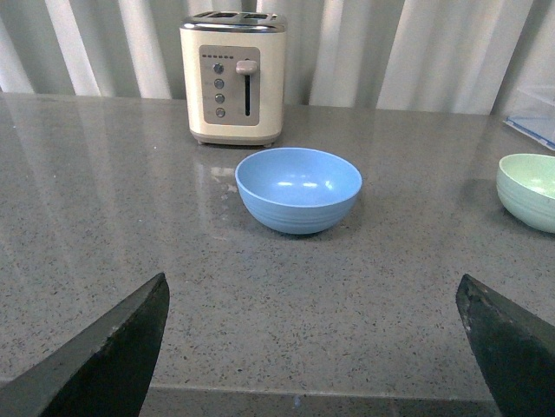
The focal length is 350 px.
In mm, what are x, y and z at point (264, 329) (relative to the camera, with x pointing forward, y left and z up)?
(263, 10, -88)

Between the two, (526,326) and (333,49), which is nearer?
(526,326)

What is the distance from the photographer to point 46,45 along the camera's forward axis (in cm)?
75.7

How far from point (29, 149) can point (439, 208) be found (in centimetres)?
61.0

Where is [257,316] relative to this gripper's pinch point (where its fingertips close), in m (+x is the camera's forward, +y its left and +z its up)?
(0.172, 0.025, -0.060)

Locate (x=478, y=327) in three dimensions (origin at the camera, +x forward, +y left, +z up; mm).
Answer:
(91, -53, -30)

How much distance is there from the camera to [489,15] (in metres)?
0.681

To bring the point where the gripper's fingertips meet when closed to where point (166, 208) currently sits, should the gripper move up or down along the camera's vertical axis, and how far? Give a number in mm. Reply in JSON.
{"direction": "up", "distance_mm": 28}

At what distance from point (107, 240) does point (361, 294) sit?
0.838 ft

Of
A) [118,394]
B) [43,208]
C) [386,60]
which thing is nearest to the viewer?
[118,394]

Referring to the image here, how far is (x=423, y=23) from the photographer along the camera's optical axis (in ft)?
2.260

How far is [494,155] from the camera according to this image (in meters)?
0.588

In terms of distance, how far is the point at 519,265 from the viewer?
13.23 inches

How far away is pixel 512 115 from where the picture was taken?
30.14 inches

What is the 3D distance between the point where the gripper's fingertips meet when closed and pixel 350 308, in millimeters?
196

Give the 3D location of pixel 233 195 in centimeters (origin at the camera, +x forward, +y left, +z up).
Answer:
(44.0, 5.5, 2.4)

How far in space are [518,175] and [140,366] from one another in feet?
1.636

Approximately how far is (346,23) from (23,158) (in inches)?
24.75

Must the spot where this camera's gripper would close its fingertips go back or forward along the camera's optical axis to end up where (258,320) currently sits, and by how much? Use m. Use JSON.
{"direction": "forward", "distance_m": 0.169}

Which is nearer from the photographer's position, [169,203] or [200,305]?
[200,305]

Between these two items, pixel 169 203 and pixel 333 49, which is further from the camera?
pixel 333 49

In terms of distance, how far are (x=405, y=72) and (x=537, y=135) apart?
11.23 inches

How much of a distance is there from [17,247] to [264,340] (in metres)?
0.267

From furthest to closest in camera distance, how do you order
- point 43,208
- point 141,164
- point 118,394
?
1. point 141,164
2. point 43,208
3. point 118,394

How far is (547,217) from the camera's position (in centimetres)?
35.9

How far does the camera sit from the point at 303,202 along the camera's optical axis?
411mm

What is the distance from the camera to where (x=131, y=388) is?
80mm
